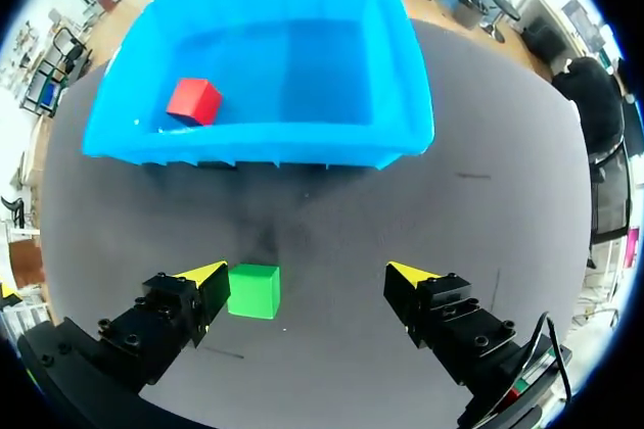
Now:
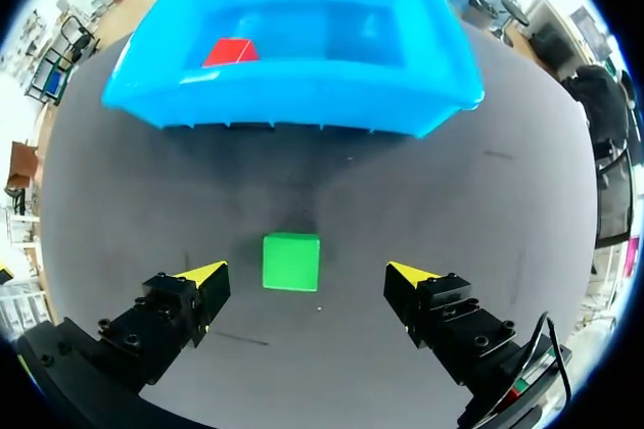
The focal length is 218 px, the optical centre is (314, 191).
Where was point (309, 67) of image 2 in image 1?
[242, 130]
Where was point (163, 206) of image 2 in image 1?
[147, 236]
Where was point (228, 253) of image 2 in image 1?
hidden
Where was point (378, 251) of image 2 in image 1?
[338, 280]
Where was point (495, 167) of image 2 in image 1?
[468, 189]
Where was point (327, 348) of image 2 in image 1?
[298, 363]
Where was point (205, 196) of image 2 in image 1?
[182, 229]
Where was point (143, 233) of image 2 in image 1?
[133, 259]
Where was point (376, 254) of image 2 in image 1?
[336, 283]
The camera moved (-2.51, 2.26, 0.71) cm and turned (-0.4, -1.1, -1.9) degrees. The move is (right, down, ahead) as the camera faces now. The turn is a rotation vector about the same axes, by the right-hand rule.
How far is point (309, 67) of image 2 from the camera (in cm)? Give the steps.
Match in image 1: (242, 130)
Lens distortion: too large to triangulate
Depth by eye ≈ 7.7 cm
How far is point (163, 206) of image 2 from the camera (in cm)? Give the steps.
Match in image 1: (147, 236)
Lens distortion: too large to triangulate
Depth by eye ≈ 14.8 cm
